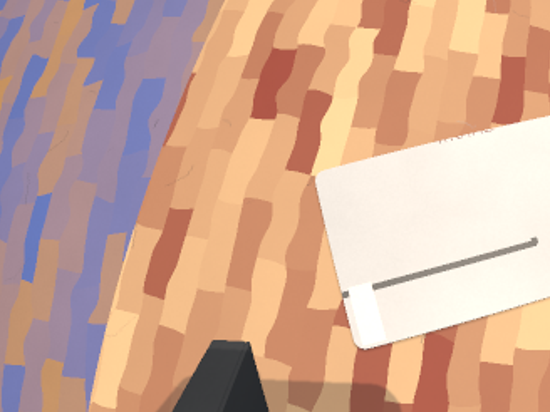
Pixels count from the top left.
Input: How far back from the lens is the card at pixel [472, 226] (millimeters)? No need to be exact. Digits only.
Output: 145
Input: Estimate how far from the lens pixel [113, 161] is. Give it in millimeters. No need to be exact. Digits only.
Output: 185
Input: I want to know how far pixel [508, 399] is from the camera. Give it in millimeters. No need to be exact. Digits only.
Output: 127
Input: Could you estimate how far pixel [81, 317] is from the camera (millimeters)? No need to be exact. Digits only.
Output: 167
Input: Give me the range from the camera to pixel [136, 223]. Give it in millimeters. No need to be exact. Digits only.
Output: 173
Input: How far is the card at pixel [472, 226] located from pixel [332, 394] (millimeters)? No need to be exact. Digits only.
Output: 60
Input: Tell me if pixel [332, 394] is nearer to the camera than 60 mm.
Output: nope
